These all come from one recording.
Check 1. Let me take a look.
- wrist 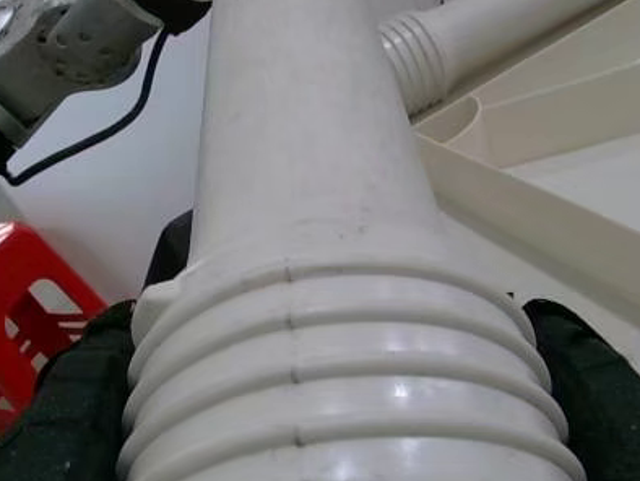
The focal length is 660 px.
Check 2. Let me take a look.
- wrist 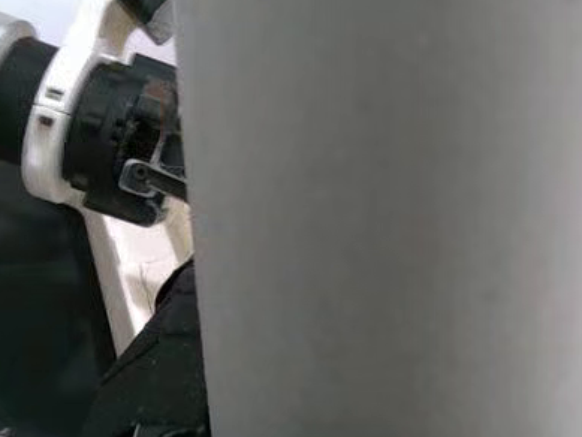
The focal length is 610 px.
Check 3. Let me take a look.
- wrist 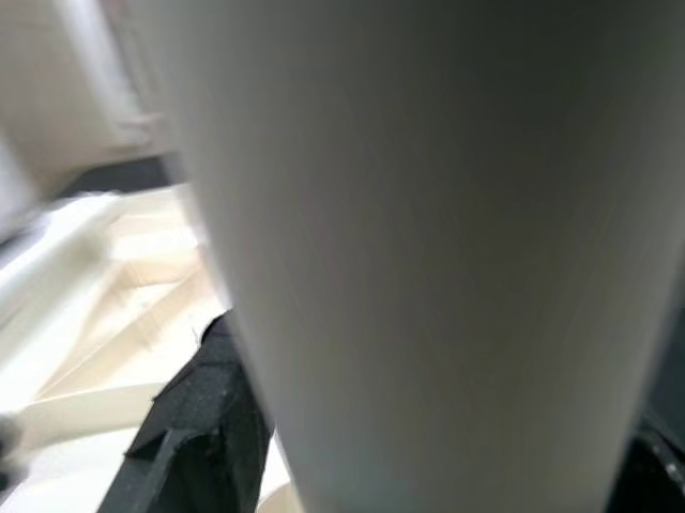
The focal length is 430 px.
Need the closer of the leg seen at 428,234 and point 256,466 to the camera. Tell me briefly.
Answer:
The leg seen at 428,234 sits closer.
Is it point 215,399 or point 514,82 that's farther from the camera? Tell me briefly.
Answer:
The more distant is point 215,399.
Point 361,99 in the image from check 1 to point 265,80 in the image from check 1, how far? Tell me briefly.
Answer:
Estimated: 15 mm.
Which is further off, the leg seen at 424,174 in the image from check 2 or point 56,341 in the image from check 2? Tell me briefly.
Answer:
Point 56,341 in the image from check 2.
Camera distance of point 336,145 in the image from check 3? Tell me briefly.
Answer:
Estimated at 46 mm.
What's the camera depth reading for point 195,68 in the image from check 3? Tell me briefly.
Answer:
The depth is 48 mm.
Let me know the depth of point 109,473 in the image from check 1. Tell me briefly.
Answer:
Looks like 65 mm.
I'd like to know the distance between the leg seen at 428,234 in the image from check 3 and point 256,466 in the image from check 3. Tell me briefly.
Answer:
Straight line: 49 mm.
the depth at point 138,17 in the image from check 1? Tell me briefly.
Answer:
It's 284 mm away.
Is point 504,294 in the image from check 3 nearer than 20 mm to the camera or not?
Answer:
No
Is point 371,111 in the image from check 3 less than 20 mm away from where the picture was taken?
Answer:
No
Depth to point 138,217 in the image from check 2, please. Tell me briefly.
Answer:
It's about 235 mm away.
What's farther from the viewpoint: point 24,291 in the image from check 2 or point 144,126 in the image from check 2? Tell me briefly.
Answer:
Probably point 24,291 in the image from check 2.
